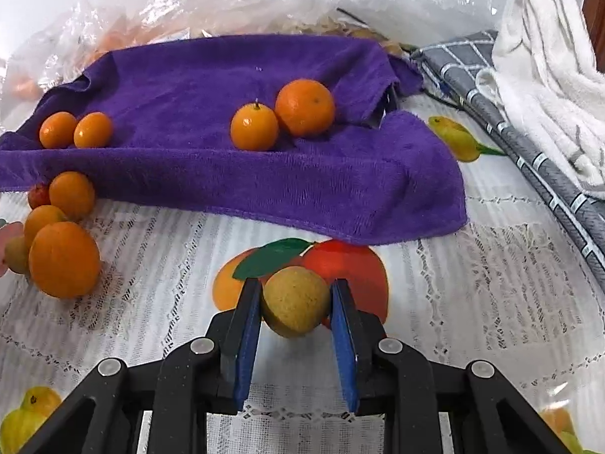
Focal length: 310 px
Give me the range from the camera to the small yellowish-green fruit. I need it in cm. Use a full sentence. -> Judging by eye, the small yellowish-green fruit is 10.0 centimetres from the camera.
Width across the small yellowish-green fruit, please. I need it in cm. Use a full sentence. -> From the image, the width of the small yellowish-green fruit is estimated at 2.5 centimetres.
